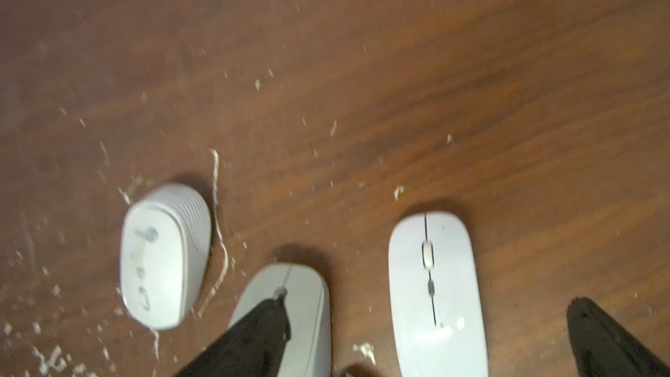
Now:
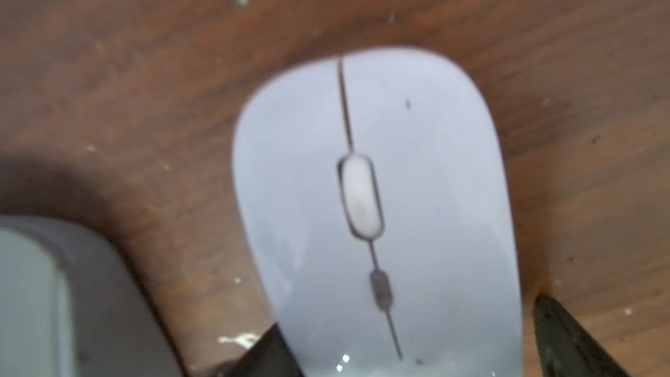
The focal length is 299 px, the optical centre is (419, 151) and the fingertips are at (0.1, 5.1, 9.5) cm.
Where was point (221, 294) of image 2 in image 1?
[360, 317]
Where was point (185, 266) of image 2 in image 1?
[350, 301]
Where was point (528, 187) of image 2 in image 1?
[481, 272]
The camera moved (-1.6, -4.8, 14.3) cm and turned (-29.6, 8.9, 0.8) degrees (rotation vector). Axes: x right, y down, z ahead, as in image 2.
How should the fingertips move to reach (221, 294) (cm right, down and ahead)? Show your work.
In image 1: (360, 317)
Lens distortion: small, but non-square pixels can throw off triangulation
Depth by eye: about 9.3 cm
Right of the camera: about -6.2 cm
Down from the camera: about 4.2 cm
From the fingertips = (right, down, depth) - fingertips = (-6.2, 4.2, 9.3) - (0.1, 5.1, 9.5) = (-6.3, -0.9, -0.2) cm
Between the fingers? no
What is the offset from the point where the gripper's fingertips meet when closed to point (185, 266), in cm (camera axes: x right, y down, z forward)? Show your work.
In image 1: (350, 301)
Lens distortion: small, but non-square pixels can throw off triangulation
Depth by eye: about 9.0 cm
Right of the camera: about -7.0 cm
Down from the camera: about 3.2 cm
From the fingertips = (right, down, depth) - fingertips = (-7.0, 3.2, 9.0) - (0.1, 5.1, 9.5) = (-7.1, -1.9, -0.5) cm
Between the fingers? no
